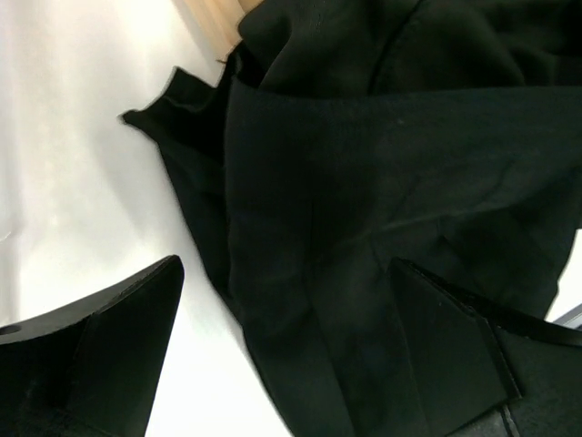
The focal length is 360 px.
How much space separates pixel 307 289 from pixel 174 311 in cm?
6.9

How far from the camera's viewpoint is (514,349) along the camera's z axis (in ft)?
0.224

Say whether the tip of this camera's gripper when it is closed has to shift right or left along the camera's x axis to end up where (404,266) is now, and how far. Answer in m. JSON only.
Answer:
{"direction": "right", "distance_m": 0.044}

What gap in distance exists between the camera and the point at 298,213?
0.427 ft

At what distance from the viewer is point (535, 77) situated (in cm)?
17.5

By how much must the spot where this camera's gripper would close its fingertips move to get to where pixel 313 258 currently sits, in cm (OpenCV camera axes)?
(1.1, -0.3, 1.2)

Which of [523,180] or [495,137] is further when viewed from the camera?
[523,180]

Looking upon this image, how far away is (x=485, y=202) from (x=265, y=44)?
0.116 m

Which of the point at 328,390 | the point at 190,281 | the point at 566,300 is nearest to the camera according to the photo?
the point at 328,390

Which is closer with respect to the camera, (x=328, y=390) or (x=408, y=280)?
(x=408, y=280)

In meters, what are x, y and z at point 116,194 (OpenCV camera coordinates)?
(-0.107, -0.017, 0.214)

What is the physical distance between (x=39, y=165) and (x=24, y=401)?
0.607 ft

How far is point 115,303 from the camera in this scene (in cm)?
9.4

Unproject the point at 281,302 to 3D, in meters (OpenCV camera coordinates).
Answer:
(-0.005, 0.040, 0.177)

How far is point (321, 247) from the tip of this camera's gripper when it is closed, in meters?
0.017

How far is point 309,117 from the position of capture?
102 mm

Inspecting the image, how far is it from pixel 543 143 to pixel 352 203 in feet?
0.237

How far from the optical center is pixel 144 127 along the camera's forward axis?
200mm

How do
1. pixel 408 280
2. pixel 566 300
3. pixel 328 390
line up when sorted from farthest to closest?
1. pixel 566 300
2. pixel 328 390
3. pixel 408 280

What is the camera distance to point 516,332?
0.237ft

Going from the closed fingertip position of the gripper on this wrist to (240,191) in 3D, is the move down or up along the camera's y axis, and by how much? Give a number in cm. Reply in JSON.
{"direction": "up", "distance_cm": 3.1}

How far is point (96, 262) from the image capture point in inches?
8.48

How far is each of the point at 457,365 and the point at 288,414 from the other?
0.130 m

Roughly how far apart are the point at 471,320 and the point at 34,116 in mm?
240

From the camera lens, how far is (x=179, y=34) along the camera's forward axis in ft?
0.700

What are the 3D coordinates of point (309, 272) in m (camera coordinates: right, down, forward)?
(0.008, 0.025, 0.174)
